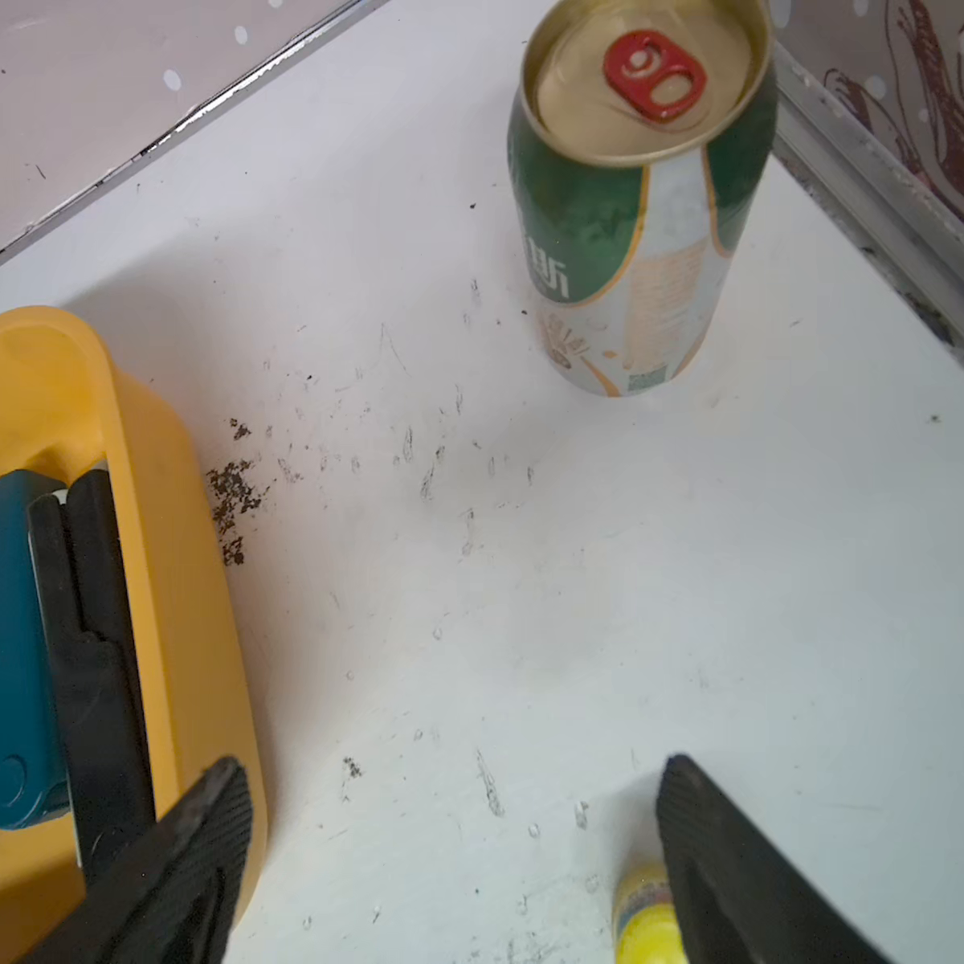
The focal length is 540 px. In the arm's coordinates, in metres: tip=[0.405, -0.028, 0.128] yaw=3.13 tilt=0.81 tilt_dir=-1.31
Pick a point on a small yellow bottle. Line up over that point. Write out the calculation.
Small yellow bottle: pixel (647, 929)
Going straight down, the gripper lands at: (539, 721)
Error right in the image ~ 0.033 m
Error up in the image ~ -0.047 m
Image right, in the arm's axes = (cos(yaw), sin(yaw)) = (cos(3.13), sin(3.13)) = (-1.000, 0.012)
Image up, in the arm's axes = (-sin(yaw), cos(yaw)) = (-0.012, -1.000)
Move = error right * image right + error up * image up = 0.033 * (-1.000, 0.012) + (-0.047) * (-0.012, -1.000) = (-0.032, 0.047) m
Goal = tip + move = (0.405, -0.028) + (-0.032, 0.047) = (0.373, 0.019) m
Distance to move = sqrt((-0.032)**2 + 0.047**2) = 0.057 m
Lined up already (within 0.02 m)? 0.057 >= 0.02, so no
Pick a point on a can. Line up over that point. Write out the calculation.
Can: pixel (647, 98)
Going straight down, the gripper lands at: (539, 721)
Error right in the image ~ 0.043 m
Error up in the image ~ 0.131 m
Image right, in the arm's axes = (cos(yaw), sin(yaw)) = (cos(3.13), sin(3.13)) = (-1.000, 0.012)
Image up, in the arm's axes = (-sin(yaw), cos(yaw)) = (-0.012, -1.000)
Move = error right * image right + error up * image up = 0.043 * (-1.000, 0.012) + 0.131 * (-0.012, -1.000) = (-0.045, -0.130) m
Goal = tip + move = (0.405, -0.028) + (-0.045, -0.130) = (0.360, -0.158) m
Distance to move = sqrt((-0.045)**2 + (-0.130)**2) = 0.138 m
Lined up already (within 0.02 m)? 0.138 >= 0.02, so no
